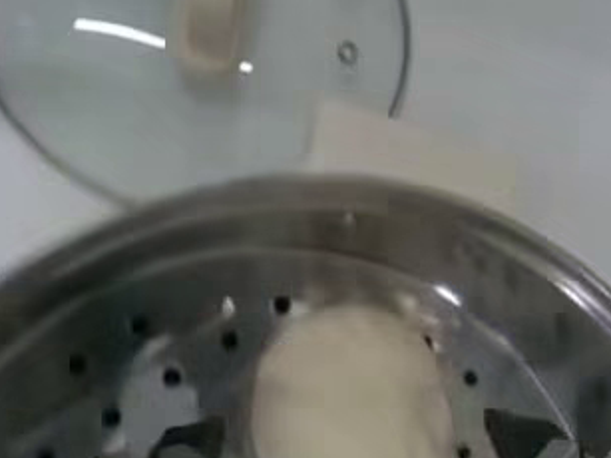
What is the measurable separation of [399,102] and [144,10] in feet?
0.582

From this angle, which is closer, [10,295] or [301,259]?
[10,295]

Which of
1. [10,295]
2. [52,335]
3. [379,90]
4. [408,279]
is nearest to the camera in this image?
[10,295]

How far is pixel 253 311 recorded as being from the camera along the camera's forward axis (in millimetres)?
248

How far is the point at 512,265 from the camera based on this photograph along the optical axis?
0.704 ft

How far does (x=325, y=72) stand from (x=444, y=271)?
0.249 meters

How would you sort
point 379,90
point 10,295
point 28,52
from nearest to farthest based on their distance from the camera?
1. point 10,295
2. point 28,52
3. point 379,90

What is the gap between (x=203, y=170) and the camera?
0.412m

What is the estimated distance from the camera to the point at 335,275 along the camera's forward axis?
249mm

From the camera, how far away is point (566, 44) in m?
0.513

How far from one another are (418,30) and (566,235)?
18.3cm

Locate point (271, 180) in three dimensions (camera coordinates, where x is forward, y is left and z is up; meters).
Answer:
(0.189, 0.009, 0.014)

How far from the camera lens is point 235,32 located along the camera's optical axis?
1.284 ft

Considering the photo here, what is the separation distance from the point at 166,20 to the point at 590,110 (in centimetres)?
32.0

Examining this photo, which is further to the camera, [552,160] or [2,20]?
[552,160]

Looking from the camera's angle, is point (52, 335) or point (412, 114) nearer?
point (52, 335)

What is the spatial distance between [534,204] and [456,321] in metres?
0.249

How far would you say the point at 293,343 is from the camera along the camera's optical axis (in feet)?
0.793

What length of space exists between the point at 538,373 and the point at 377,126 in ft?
0.393

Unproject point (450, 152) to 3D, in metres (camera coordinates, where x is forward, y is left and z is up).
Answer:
(0.236, -0.052, 0.027)

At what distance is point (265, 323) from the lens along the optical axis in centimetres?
24.7

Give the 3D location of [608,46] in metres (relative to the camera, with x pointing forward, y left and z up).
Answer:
(0.524, -0.242, 0.145)

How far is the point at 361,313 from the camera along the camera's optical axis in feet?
0.815
